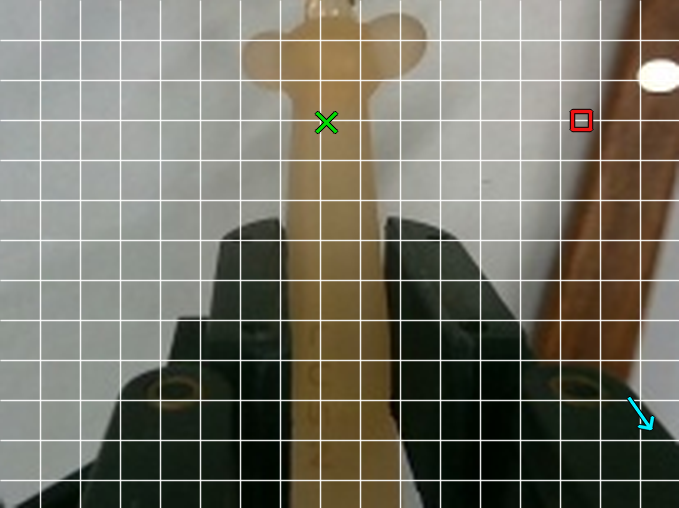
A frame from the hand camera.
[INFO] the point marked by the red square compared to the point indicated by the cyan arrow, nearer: point indicated by the cyan arrow
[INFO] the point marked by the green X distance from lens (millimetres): 91
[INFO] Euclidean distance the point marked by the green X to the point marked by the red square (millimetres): 67
